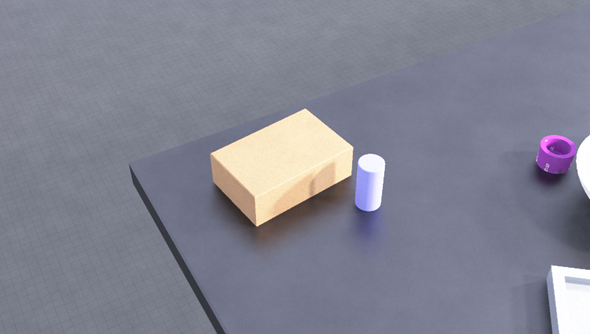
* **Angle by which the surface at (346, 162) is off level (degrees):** 90
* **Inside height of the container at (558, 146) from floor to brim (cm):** 1.5
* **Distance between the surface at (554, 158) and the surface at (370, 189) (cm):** 17.6
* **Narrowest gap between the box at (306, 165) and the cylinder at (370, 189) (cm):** 2.3
